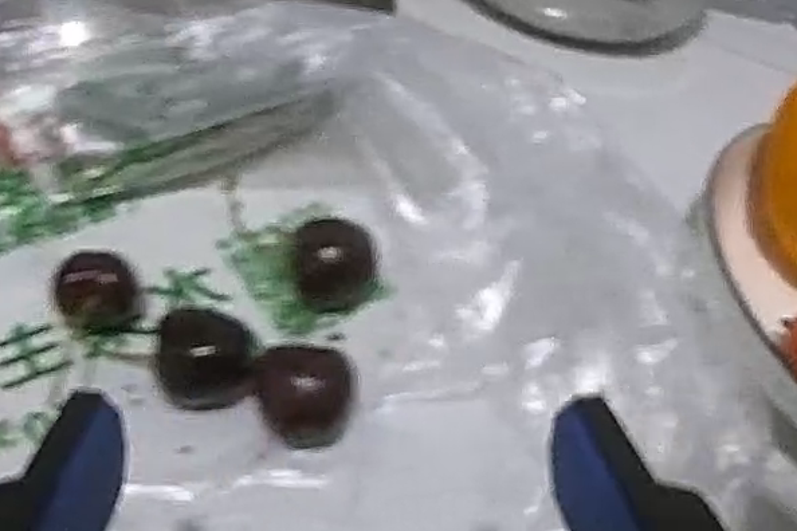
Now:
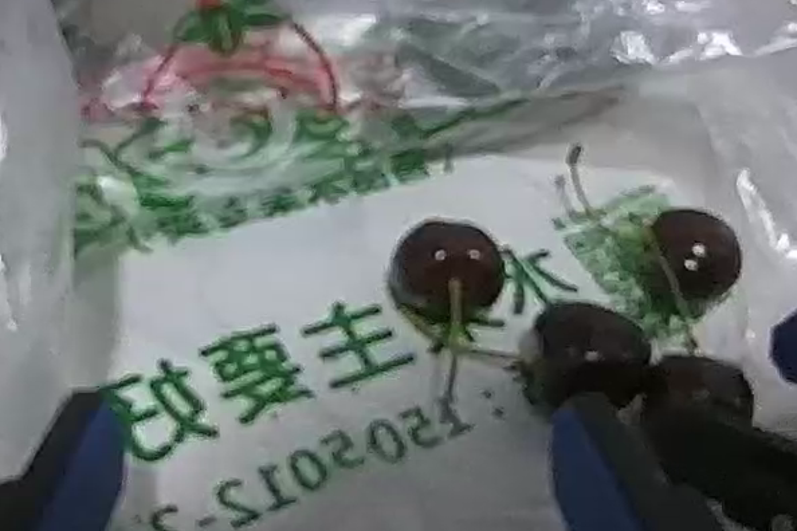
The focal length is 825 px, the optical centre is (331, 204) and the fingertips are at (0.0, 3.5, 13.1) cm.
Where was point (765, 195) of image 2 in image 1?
[413, 199]
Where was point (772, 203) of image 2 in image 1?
[420, 206]
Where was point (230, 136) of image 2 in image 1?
out of view
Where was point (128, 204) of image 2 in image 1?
out of view
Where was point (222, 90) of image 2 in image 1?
out of view
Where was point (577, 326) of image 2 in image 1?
[190, 328]
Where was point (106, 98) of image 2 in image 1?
out of view
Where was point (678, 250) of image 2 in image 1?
[308, 255]
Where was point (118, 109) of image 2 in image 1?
out of view
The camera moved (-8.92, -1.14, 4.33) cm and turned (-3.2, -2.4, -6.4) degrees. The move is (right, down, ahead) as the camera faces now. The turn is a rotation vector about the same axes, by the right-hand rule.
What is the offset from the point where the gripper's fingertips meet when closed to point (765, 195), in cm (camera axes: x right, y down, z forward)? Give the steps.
Match in image 1: (413, 199)
Lens distortion: too large to triangulate
Estimated depth ≈ 21.9 cm
Right of the camera ≈ 12.8 cm
Down from the camera ≈ -0.3 cm
Offset = (right, down, depth) - fingertips = (12.8, -0.3, 21.9) - (0.0, 3.5, 13.1) = (12.8, -3.8, 8.8) cm
If I closed now, would that point be between the fingertips? no
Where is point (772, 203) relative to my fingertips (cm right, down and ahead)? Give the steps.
Match in image 1: (420, 206)
Lens distortion: too large to triangulate
Estimated depth ≈ 21.8 cm
Right of the camera ≈ 13.0 cm
Down from the camera ≈ 0.0 cm
Offset = (right, down, depth) - fingertips = (13.0, 0.0, 21.8) - (0.0, 3.5, 13.1) = (13.0, -3.5, 8.7) cm
If I closed now, would that point be between the fingertips? no
